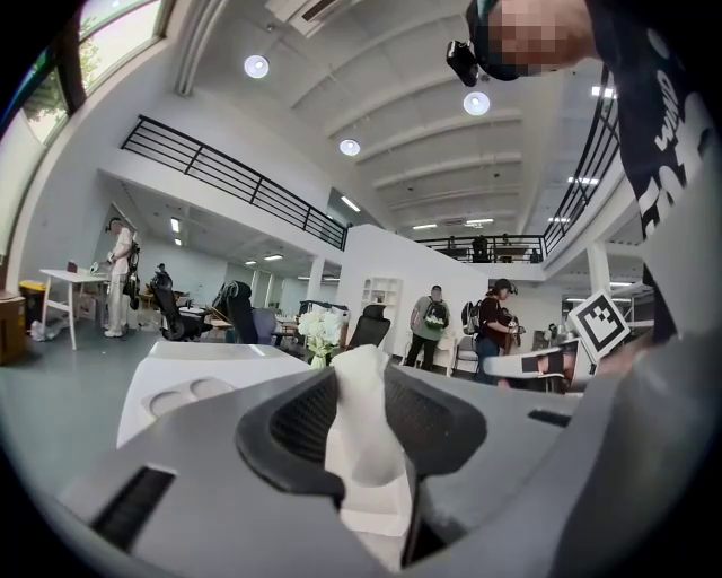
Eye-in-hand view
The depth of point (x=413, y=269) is 3.94 metres.
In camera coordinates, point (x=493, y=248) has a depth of 4.42 metres.
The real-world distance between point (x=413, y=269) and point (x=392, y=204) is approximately 4.98 metres.
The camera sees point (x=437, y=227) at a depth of 8.13 metres.
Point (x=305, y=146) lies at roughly 3.79 metres from the camera.
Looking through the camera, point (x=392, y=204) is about 7.52 metres away.
